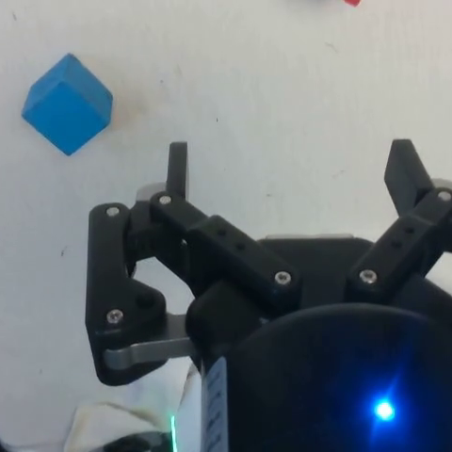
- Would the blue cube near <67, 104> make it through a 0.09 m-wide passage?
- Yes.
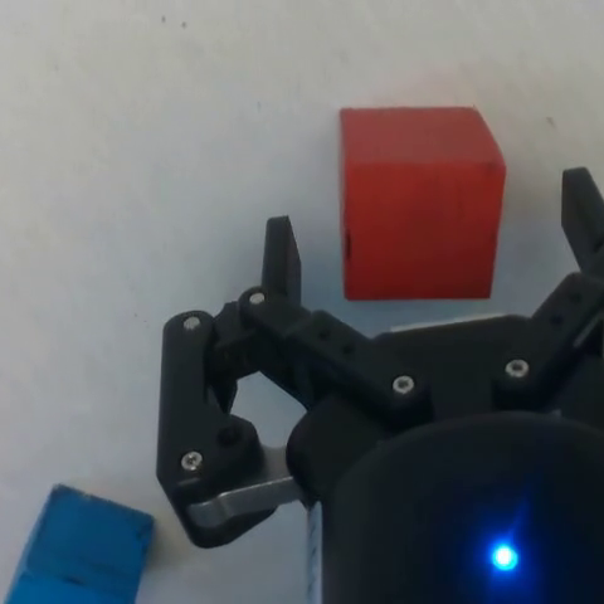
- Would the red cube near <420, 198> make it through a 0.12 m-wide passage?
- Yes.
